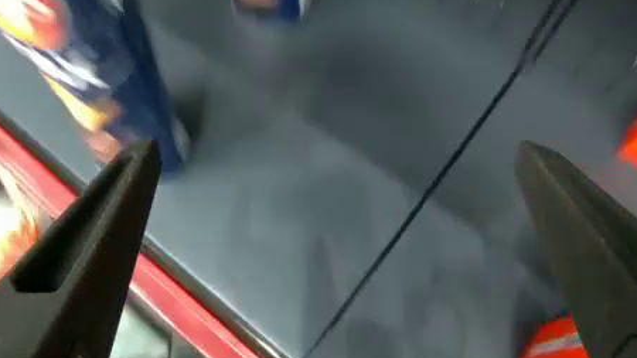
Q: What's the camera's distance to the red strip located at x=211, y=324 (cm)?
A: around 28.1 cm
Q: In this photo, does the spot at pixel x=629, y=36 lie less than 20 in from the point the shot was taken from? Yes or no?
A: yes
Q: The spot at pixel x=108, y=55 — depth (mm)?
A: around 200 mm
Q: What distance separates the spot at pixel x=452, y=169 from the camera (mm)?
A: around 326 mm
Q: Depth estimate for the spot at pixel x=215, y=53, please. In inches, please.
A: around 14.3 in
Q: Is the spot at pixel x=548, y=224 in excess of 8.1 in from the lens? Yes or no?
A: no
